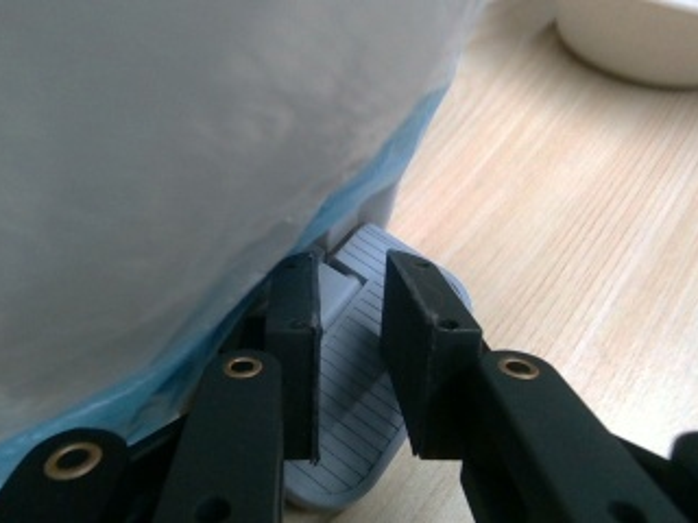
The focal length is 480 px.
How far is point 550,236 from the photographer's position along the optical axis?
0.530 ft

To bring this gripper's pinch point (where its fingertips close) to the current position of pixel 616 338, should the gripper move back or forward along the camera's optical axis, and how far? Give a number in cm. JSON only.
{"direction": "forward", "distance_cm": 2.5}

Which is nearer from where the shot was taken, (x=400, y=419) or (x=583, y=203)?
(x=400, y=419)

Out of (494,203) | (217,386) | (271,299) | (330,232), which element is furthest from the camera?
(494,203)

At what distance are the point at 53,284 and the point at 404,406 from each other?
0.196ft

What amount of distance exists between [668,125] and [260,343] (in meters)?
0.201

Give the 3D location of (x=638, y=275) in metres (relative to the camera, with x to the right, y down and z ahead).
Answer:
(0.089, 0.004, 0.153)

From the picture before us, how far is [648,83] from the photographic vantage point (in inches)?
8.65

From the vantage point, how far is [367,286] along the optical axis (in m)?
0.116

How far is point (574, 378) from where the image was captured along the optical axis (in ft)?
0.426

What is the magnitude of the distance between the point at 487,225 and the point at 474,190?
17 millimetres

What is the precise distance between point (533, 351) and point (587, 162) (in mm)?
90

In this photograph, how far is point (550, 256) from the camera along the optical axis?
15.6cm

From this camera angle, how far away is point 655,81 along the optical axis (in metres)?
0.215

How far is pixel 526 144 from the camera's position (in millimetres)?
190

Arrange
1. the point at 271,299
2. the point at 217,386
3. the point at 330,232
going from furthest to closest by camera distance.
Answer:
1. the point at 330,232
2. the point at 271,299
3. the point at 217,386

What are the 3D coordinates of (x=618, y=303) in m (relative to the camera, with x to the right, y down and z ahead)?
(0.079, 0.013, 0.146)

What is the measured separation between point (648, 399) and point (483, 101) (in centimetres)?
13.3

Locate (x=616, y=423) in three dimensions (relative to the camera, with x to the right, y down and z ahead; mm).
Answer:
(66, 40, 123)

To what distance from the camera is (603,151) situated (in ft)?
0.624

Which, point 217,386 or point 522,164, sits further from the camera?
point 522,164

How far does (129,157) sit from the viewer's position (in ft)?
0.229

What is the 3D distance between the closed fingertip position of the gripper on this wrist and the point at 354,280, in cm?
0.3

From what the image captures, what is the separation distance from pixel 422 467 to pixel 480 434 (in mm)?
47

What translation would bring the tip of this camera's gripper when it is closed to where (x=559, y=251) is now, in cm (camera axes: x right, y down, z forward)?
(6.7, -1.1, 4.4)

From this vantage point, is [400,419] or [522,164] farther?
[522,164]

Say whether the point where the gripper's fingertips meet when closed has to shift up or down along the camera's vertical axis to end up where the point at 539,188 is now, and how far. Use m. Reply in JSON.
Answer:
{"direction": "up", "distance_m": 0.034}
